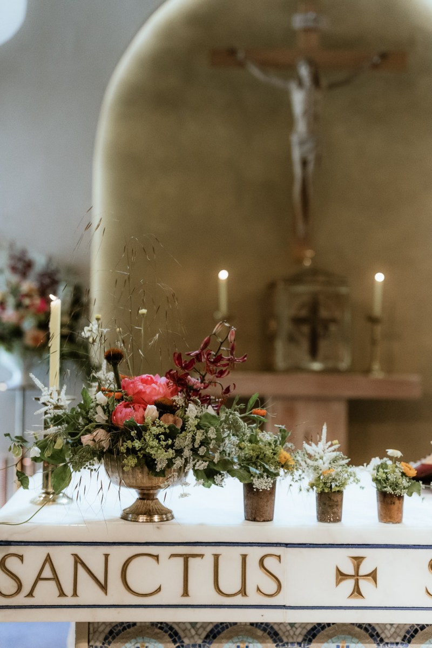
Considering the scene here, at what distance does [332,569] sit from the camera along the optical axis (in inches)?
61.9

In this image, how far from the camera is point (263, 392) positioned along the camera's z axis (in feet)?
14.1

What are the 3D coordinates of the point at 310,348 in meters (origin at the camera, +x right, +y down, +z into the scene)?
(0.62, 0.16, 4.55)

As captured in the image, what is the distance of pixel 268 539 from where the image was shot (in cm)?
158

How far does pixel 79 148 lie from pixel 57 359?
10.4 feet

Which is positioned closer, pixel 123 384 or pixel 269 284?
pixel 123 384

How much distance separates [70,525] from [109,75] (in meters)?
3.86

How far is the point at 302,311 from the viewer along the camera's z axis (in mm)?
4523

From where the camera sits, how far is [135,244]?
11.5 feet

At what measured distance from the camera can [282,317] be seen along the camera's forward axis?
4.54m

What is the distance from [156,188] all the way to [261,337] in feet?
4.19

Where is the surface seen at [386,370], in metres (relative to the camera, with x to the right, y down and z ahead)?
(1.19, 0.32, 4.86)

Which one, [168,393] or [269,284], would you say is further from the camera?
[269,284]

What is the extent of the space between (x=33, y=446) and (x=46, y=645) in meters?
1.29

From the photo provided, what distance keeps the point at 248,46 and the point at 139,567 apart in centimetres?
422

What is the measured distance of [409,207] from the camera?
16.2 feet

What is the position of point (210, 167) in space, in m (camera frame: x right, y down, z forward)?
(-0.04, -1.10, 4.89)

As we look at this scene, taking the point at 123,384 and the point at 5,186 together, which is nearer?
the point at 123,384

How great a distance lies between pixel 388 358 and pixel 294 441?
105cm

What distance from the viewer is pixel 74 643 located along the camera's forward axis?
5.43ft

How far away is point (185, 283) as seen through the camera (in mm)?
4848
